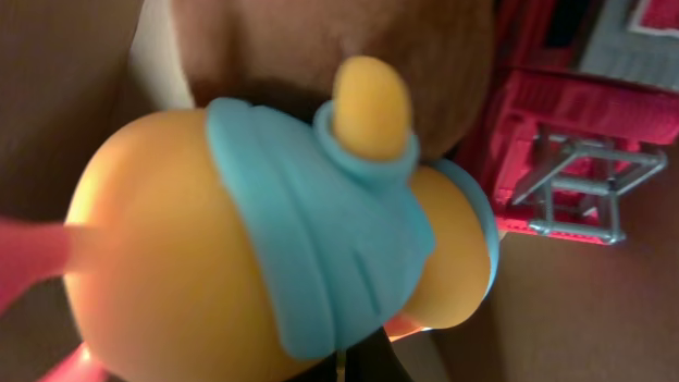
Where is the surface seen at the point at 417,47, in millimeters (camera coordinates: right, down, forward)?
(18, -32, 79)

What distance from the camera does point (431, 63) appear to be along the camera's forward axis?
0.081 m

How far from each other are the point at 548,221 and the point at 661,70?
4.2cm

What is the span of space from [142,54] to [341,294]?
122 mm

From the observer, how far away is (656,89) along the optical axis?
0.263ft

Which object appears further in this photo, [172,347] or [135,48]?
[135,48]

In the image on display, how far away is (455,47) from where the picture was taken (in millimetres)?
80

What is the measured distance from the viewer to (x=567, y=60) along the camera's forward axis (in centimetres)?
8.2

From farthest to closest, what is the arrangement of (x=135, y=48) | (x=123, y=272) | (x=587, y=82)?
(x=135, y=48)
(x=587, y=82)
(x=123, y=272)

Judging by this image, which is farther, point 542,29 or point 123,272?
point 542,29

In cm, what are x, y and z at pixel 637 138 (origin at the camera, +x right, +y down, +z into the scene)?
(7.3, -1.3, 8.6)

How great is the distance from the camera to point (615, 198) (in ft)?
0.307

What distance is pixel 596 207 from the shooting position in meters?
0.097

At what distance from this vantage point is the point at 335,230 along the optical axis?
6.5 centimetres

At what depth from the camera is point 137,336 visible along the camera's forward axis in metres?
0.060

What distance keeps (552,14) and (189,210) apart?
0.093 meters

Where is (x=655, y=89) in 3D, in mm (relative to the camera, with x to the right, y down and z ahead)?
(72, -23, 80)

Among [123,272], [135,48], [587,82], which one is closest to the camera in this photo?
[123,272]

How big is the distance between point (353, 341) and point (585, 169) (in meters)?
0.078

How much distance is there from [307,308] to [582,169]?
8.3 centimetres

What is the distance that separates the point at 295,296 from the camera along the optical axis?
63mm

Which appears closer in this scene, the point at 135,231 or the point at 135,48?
the point at 135,231
